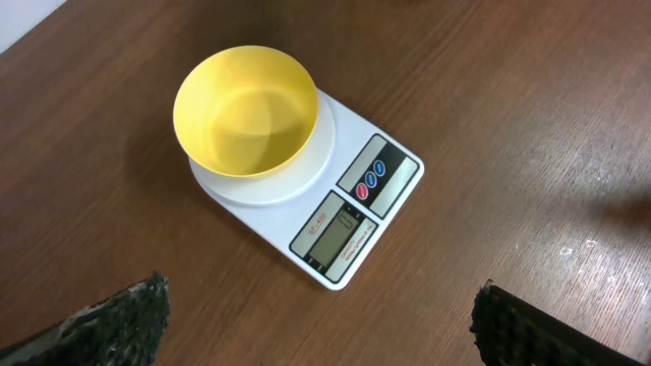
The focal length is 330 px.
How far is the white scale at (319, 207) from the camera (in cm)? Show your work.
Physical span ~ 15.1 cm
Opposite edges: (259, 234), (351, 111)
Apparent span = sqrt((351 - 259)**2 + (234 - 111)**2) = 154 px
Distance = focal length * physical span / apparent span = 330 * 15.1 / 154 = 32.4 cm
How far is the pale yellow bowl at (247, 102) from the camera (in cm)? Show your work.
Physical span ~ 11.4 cm
Opposite edges: (245, 46), (245, 176)
Apparent span = 176 - 46 = 130 px
Distance = focal length * physical span / apparent span = 330 * 11.4 / 130 = 28.9 cm
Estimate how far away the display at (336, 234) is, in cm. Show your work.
Physical span ~ 5.2 cm
Opposite edges: (317, 261), (351, 215)
Apparent span = sqrt((351 - 317)**2 + (261 - 215)**2) = 57 px
Distance = focal length * physical span / apparent span = 330 * 5.2 / 57 = 30.1 cm
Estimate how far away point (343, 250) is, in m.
0.30
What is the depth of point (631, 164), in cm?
34.1
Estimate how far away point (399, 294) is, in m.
0.31
